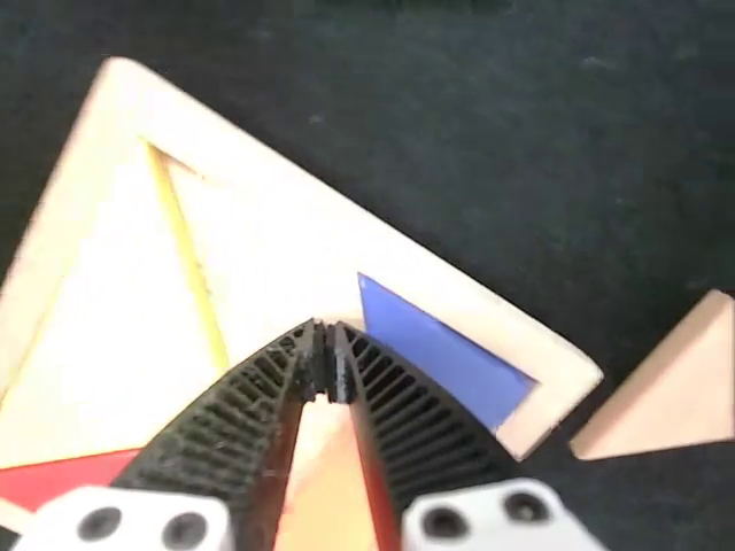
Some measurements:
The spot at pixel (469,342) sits 12.0 cm from the camera.
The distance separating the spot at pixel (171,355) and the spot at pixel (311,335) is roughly 3.4 cm.
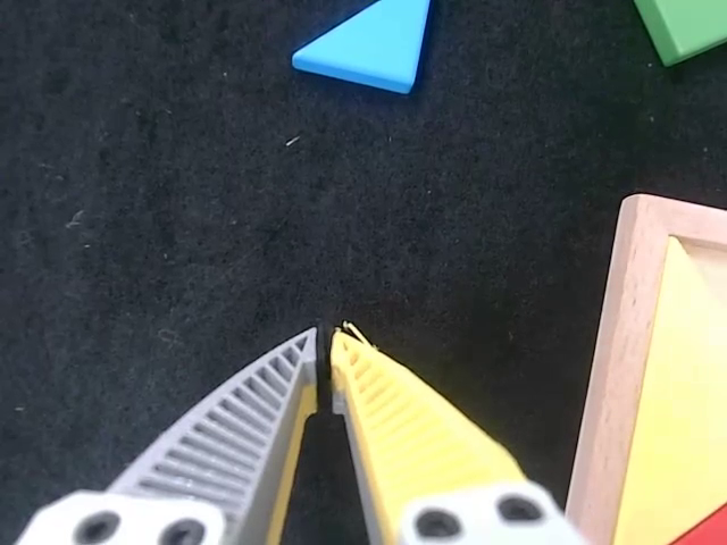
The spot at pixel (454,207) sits 14.5 cm from the camera.
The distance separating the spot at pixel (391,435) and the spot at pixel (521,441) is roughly 6.6 cm.
